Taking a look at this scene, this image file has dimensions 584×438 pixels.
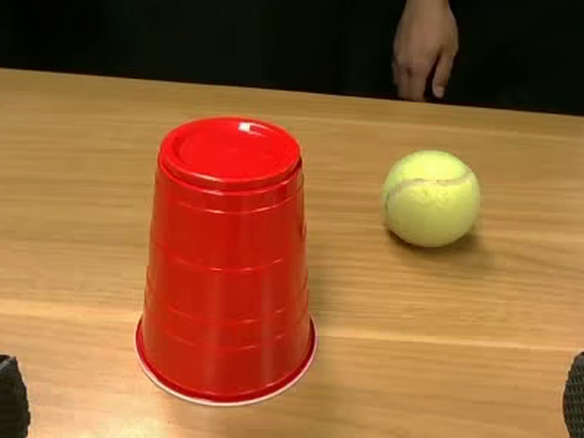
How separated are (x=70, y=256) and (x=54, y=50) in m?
0.440

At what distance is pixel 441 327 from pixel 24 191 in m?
0.302

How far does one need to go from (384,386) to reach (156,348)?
0.114m

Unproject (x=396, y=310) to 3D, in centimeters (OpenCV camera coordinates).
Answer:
(6.1, 5.3, 33.7)

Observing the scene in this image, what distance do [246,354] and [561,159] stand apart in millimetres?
390

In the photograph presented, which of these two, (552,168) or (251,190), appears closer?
(251,190)

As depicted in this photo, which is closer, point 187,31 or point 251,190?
point 251,190

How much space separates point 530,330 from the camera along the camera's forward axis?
33.0 cm

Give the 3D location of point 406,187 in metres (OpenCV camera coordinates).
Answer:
(0.073, -0.020, 0.363)

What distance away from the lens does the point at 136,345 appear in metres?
0.299

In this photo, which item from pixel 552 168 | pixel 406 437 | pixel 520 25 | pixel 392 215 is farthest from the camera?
pixel 520 25

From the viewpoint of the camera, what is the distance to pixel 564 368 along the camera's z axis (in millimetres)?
308

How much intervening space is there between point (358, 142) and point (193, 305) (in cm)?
30.6

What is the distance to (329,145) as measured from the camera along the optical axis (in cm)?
50.9

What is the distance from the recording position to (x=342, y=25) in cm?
66.8

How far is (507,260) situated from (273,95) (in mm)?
313

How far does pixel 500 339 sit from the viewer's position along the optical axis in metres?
0.323

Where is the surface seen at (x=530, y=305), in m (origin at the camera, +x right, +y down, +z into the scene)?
(0.145, 0.053, 0.349)

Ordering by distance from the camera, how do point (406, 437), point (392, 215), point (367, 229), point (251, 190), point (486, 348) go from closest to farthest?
point (251, 190)
point (406, 437)
point (486, 348)
point (392, 215)
point (367, 229)

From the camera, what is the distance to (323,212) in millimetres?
418

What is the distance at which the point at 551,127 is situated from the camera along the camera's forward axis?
1.917 feet

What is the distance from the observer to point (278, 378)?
11.09 inches

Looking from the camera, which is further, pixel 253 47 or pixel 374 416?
pixel 253 47
